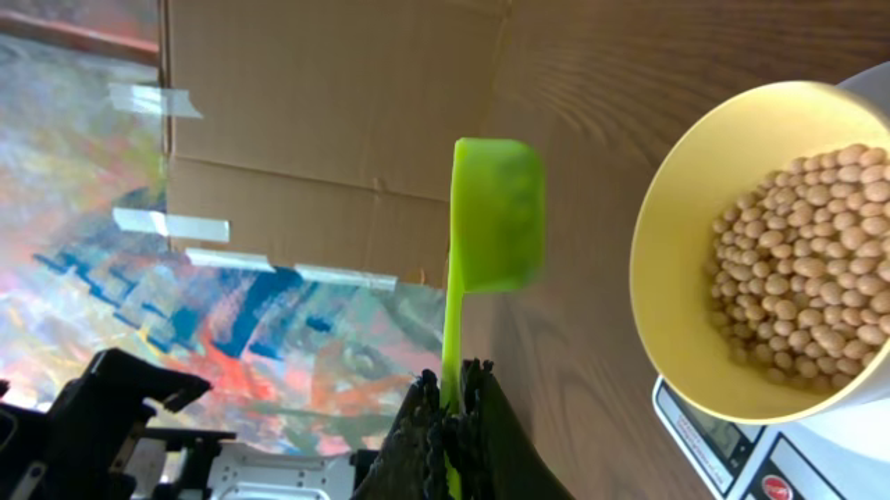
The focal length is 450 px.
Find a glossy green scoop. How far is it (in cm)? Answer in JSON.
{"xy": [495, 259], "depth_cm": 11.1}
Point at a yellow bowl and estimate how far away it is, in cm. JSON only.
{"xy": [789, 120], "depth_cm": 16.2}
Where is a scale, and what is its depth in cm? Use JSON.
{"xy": [816, 457], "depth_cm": 18.0}
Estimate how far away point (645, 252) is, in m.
0.217
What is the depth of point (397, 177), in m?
0.945
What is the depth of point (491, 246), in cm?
11.1
